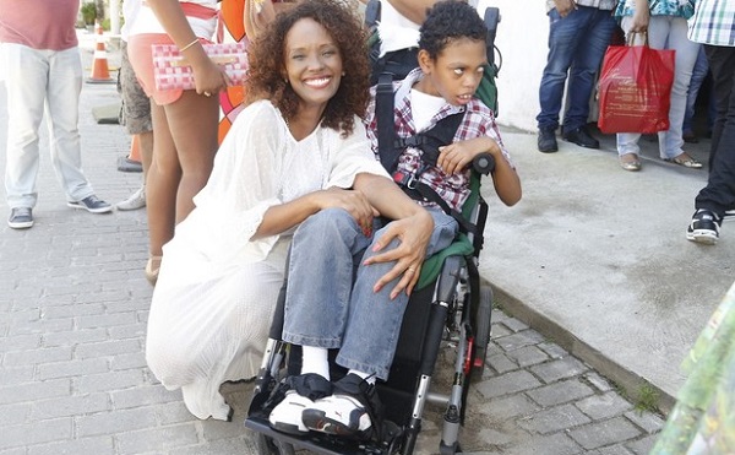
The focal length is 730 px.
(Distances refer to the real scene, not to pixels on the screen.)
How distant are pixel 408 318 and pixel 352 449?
494mm

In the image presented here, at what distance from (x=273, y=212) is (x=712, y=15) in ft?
9.57

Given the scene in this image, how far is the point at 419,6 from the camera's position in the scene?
324 centimetres

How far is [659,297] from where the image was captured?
11.9 feet

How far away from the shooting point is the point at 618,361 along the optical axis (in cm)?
317

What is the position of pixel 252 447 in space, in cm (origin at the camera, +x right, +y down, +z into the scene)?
(-43, 82, 276)

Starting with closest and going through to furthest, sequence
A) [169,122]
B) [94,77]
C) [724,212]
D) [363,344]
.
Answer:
[363,344] → [169,122] → [724,212] → [94,77]

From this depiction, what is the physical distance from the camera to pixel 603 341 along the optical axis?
3.33 metres

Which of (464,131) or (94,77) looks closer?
(464,131)

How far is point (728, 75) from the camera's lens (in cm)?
435

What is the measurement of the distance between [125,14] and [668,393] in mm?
3057

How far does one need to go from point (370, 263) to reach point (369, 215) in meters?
0.25

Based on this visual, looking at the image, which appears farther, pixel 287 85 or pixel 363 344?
pixel 287 85

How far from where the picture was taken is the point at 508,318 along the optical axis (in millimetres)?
3789

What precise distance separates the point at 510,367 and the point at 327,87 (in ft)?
4.97

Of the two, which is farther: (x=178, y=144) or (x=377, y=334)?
(x=178, y=144)

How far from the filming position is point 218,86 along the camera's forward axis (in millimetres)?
3404

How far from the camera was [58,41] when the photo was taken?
15.7 feet

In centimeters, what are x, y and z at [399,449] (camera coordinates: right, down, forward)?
(11, 73, 243)

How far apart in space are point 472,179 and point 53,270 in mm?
2654

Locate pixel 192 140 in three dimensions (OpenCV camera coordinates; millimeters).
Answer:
(-840, -419, 3533)

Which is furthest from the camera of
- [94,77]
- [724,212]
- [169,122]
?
[94,77]

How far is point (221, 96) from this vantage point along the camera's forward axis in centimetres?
469
